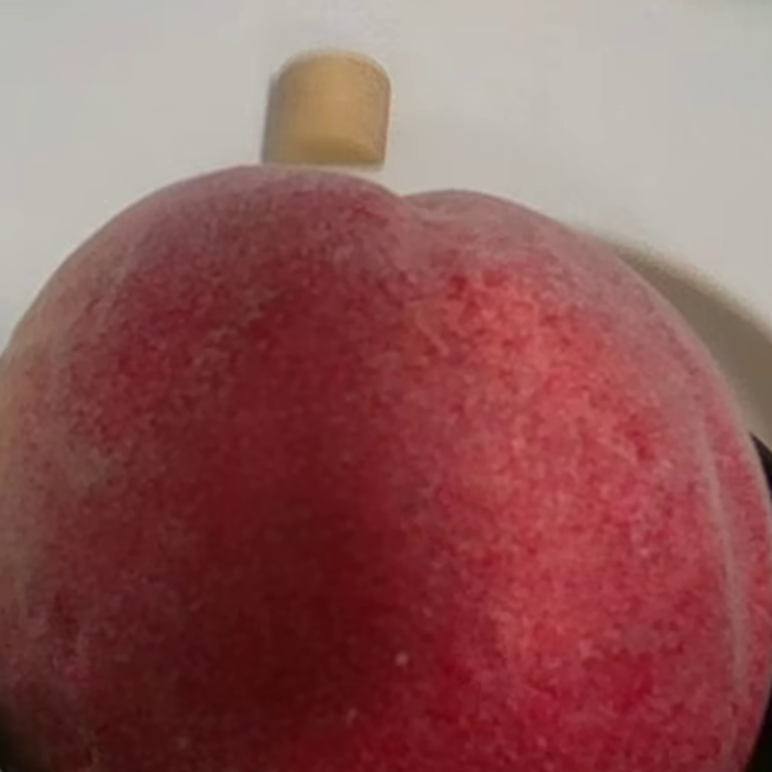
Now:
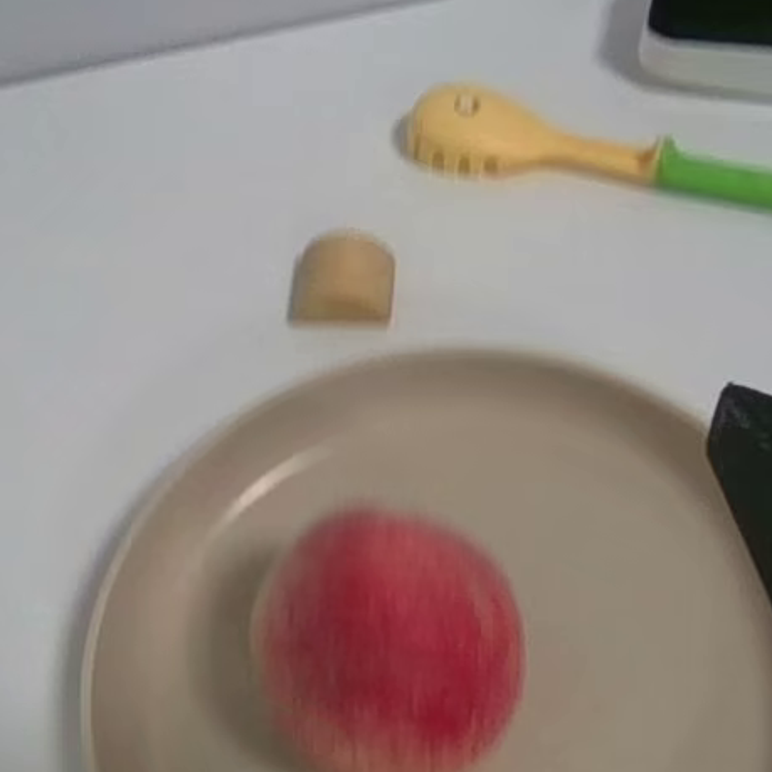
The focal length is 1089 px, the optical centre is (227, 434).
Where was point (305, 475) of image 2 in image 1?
hidden
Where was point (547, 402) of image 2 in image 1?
hidden
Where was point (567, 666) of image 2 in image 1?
hidden
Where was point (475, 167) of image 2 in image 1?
out of view
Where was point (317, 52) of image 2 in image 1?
out of view
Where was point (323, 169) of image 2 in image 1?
out of view
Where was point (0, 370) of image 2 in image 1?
out of view
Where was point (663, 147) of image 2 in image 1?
out of view
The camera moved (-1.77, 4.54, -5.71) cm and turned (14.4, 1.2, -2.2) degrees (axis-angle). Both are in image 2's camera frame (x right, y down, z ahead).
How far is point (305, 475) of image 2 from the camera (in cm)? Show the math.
Same point in image 1: hidden, so can't triangulate
Estimated depth ≈ 36.1 cm
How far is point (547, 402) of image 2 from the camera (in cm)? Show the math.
Same point in image 1: hidden, so can't triangulate
Estimated depth ≈ 35.0 cm
